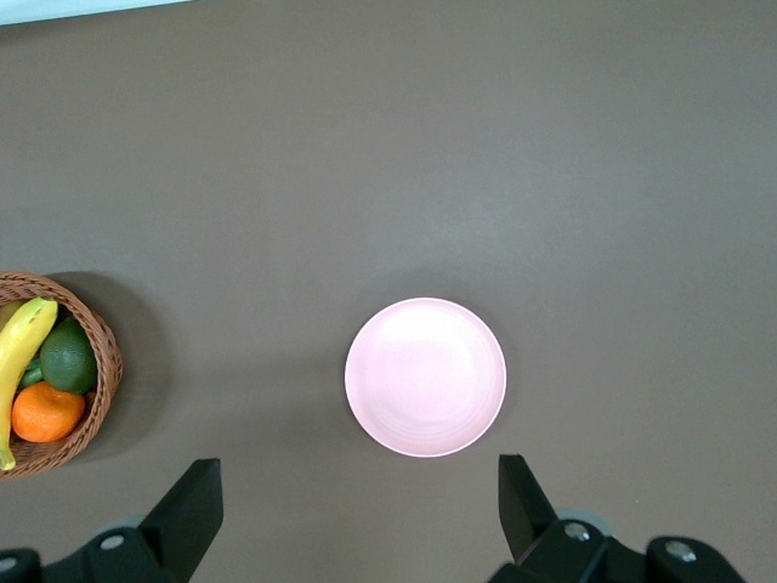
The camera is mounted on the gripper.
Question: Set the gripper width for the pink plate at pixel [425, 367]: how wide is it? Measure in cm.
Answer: approximately 19.5 centimeters

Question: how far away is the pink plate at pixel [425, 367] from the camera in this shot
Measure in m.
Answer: approximately 0.588 meters

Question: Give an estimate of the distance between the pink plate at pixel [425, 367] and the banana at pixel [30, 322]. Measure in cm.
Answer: approximately 45.5 centimeters

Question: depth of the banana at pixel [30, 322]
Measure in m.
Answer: approximately 0.521 meters

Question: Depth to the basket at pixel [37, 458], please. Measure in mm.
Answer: approximately 557 millimeters

